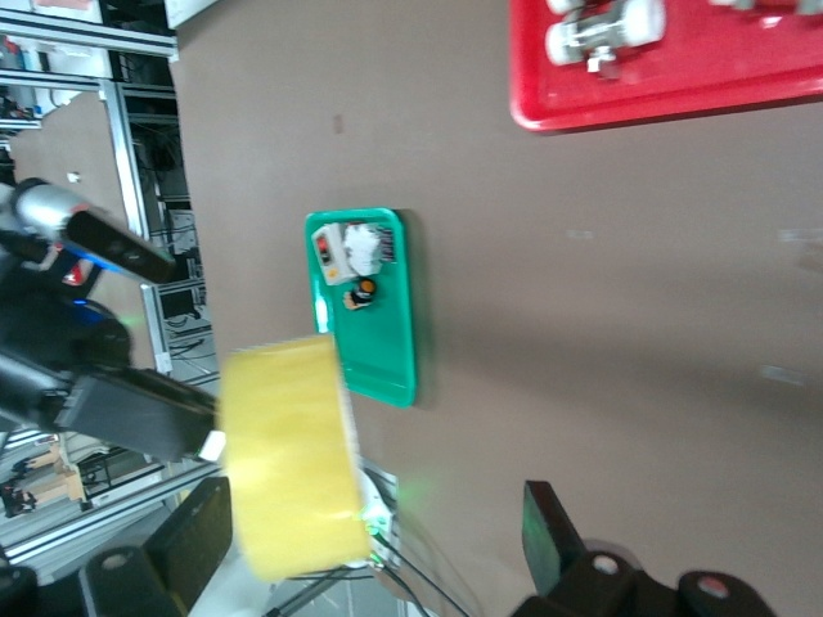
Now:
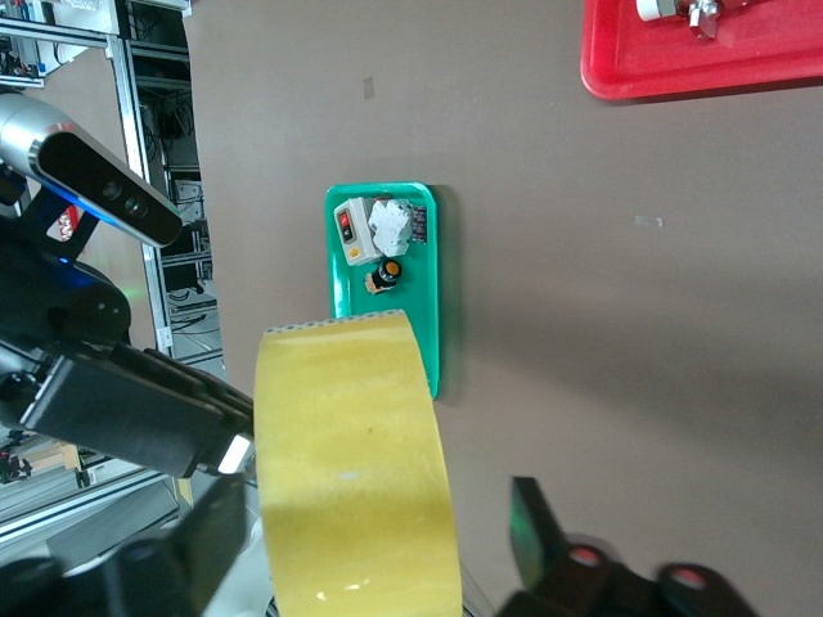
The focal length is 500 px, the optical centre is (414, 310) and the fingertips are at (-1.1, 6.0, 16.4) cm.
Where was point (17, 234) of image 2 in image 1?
[43, 284]
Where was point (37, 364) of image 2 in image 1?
[66, 382]
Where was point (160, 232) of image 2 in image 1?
[154, 274]
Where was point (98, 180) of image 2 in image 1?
[105, 241]
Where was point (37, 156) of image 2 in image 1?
[66, 229]
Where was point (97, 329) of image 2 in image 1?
[108, 355]
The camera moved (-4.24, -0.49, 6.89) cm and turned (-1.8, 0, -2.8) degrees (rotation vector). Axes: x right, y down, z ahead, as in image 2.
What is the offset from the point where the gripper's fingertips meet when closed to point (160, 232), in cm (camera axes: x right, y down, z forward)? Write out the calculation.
In image 1: (154, 274)
Lens distortion: small, but there's too little parallax to triangulate reliably
Depth by eye ≈ 24.2 cm
Right of the camera ≈ -12.5 cm
Down from the camera ≈ -3.8 cm
Offset = (right, down, depth) - fingertips = (-12.5, -3.8, 24.2) - (-1.1, 6.0, 16.4) = (-11.4, -9.8, 7.8) cm
Is that point where the fingertips would close? no
